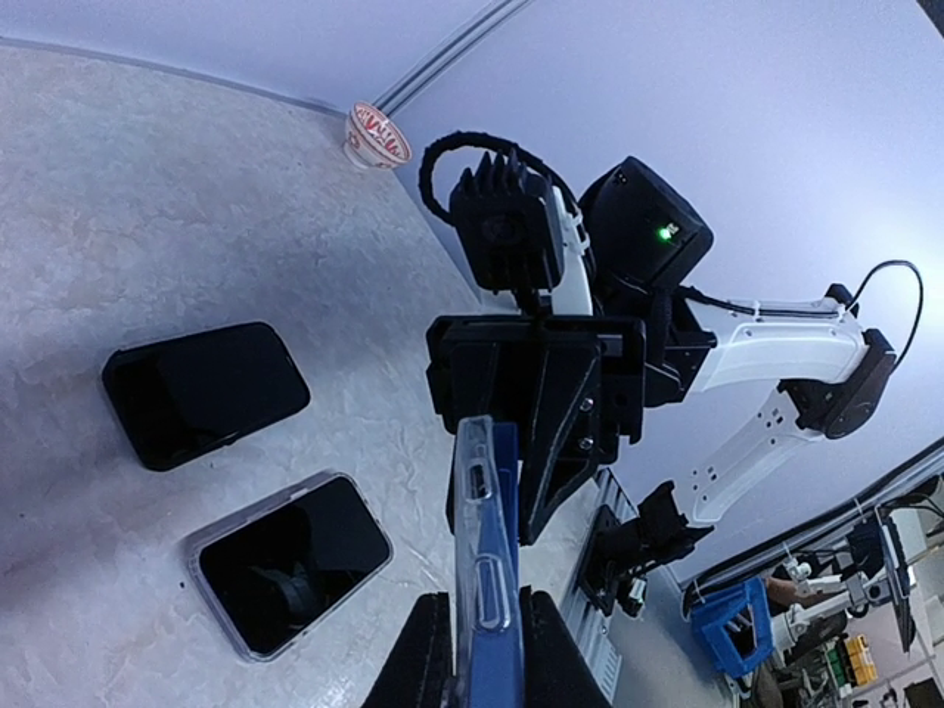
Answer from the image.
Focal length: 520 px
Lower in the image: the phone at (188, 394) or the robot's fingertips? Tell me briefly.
In the image, the robot's fingertips appear lower than the phone at (188, 394).

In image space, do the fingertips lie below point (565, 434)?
Yes.

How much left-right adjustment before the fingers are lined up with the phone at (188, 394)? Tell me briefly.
Maybe 7.0 inches to the left.

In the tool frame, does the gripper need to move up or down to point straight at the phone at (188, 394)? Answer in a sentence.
Move the gripper down.

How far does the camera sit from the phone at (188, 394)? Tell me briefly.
11.4 inches from the camera.

